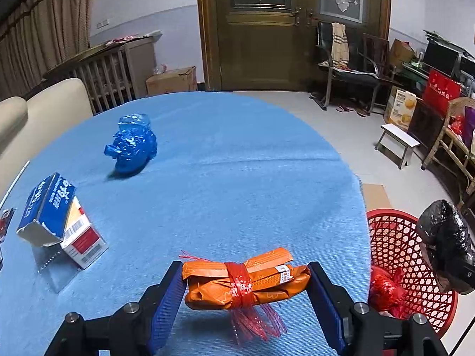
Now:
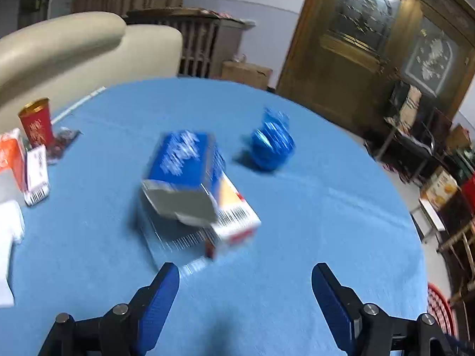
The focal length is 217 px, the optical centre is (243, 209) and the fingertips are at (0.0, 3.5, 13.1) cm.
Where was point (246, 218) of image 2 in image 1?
[81, 226]
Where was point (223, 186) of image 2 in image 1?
[71, 209]
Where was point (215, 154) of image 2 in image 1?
[57, 188]
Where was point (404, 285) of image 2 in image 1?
[312, 230]
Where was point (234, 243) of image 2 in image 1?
[84, 250]
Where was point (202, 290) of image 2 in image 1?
[76, 295]
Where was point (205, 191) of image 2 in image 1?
[37, 222]
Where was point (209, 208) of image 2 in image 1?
[46, 232]
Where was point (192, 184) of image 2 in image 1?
[30, 220]
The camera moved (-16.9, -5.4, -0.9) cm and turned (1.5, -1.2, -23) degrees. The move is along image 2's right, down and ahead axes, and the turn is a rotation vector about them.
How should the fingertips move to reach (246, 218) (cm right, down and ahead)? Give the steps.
Match in image 1: (81, 226)
Lens distortion: too large to triangulate
Depth ≈ 19.8 cm
Right of the camera = (x - centre x) × depth / focal length = (246 - 243) × 19.8 / 217 = 0.3 cm
Down from the camera = (y - centre y) × depth / focal length = (218 - 209) × 19.8 / 217 = 0.8 cm
Offset = (right, down, depth) - fingertips = (0.3, 0.8, 19.8) - (0.0, 3.5, 13.1) = (0.3, -2.7, 6.7) cm
Between the fingers? no
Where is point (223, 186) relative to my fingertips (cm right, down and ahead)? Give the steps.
Match in image 1: (71, 209)
Lens distortion: too large to triangulate
Depth ≈ 21.7 cm
Right of the camera = (x - centre x) × depth / focal length = (223 - 243) × 21.7 / 217 = -2.0 cm
Down from the camera = (y - centre y) × depth / focal length = (186 - 209) × 21.7 / 217 = -2.3 cm
Offset = (right, down, depth) - fingertips = (-2.0, -2.3, 21.7) - (0.0, 3.5, 13.1) = (-2.0, -5.8, 8.6) cm
Between the fingers? no
